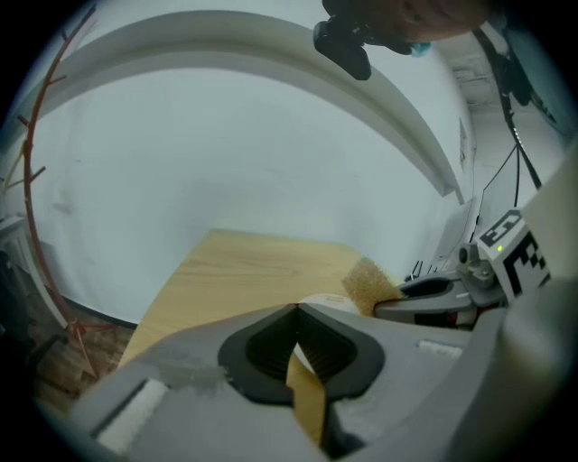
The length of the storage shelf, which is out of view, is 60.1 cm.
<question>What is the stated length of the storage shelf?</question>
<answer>The stated length of the storage shelf is 60.1 cm.</answer>
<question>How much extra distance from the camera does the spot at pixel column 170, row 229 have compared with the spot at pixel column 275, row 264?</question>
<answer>roughly 0.075 m</answer>
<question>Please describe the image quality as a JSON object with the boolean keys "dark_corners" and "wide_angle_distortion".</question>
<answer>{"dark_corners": true, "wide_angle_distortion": true}</answer>
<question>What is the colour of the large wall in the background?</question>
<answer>The large wall in the background is white.</answer>
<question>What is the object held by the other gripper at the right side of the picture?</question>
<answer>A sponge</answer>
